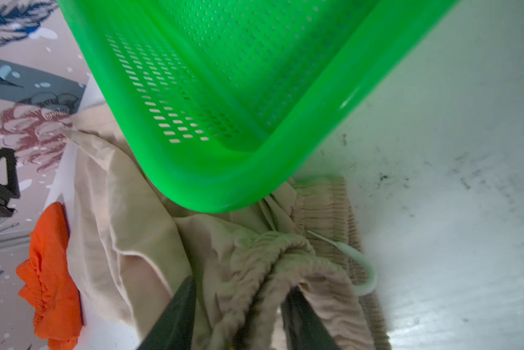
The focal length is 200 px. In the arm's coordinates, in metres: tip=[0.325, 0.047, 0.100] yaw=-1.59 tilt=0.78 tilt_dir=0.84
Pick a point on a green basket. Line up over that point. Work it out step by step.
Green basket: at (230, 75)
Where the gripper would land: (300, 238)
Error right in the image ≈ -0.065 m
Error up in the image ≈ 0.137 m
Image right, in the arm's axes = (cos(yaw), sin(yaw)) = (cos(-1.59), sin(-1.59)) = (-0.019, -1.000)
Image up, in the arm's axes = (-sin(yaw), cos(yaw)) = (1.000, -0.019)
Move = error right × image right + error up × image up = -0.065 × (-0.019, -1.000) + 0.137 × (1.000, -0.019) = (0.138, 0.062) m
New position = tip + move = (0.325, 0.047) + (0.138, 0.062) = (0.463, 0.109) m
Distance to move = √(0.138² + 0.062²) = 0.151 m
Already lined up (within 0.02 m)? 0.151 ≥ 0.02, so no
